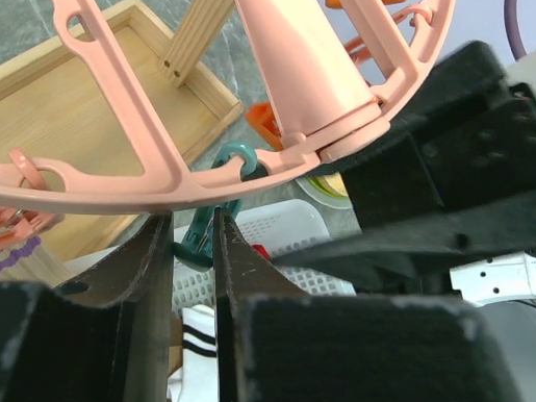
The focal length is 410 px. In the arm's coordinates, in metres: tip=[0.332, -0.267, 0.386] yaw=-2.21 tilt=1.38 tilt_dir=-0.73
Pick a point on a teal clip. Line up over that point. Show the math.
Teal clip: pixel (193, 251)
Where the gripper would land: (197, 214)
Error right in the image ≈ 0.001 m
Error up in the image ≈ -0.013 m
Image right, in the arm's axes = (cos(yaw), sin(yaw)) = (cos(-2.21), sin(-2.21)) = (-0.597, -0.803)
Image up, in the arm's axes = (-sin(yaw), cos(yaw)) = (0.803, -0.597)
Move = error right * image right + error up * image up = 0.001 * (-0.597, -0.803) + (-0.013) * (0.803, -0.597) = (-0.011, 0.007) m
Target = tip + move = (0.332, -0.267) + (-0.011, 0.007) = (0.321, -0.260) m
Length of the move = sqrt((-0.011)^2 + 0.007^2) = 0.013 m
Lined up before the move (within 0.02 m)? 0.013 < 0.02, so yes
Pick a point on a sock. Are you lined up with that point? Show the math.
Sock: pixel (193, 382)
Where the gripper would land: (197, 214)
Error right in the image ≈ 0.127 m
Error up in the image ≈ -0.060 m
Image right, in the arm's axes = (cos(yaw), sin(yaw)) = (cos(-2.21), sin(-2.21)) = (-0.597, -0.803)
Image up, in the arm's axes = (-sin(yaw), cos(yaw)) = (0.803, -0.597)
Move = error right * image right + error up * image up = 0.127 * (-0.597, -0.803) + (-0.060) * (0.803, -0.597) = (-0.124, -0.066) m
Target = tip + move = (0.332, -0.267) + (-0.124, -0.066) = (0.208, -0.333) m
Length of the move = sqrt((-0.124)^2 + (-0.066)^2) = 0.140 m
Lined up (within 0.02 m)? 0.140 >= 0.02, so no
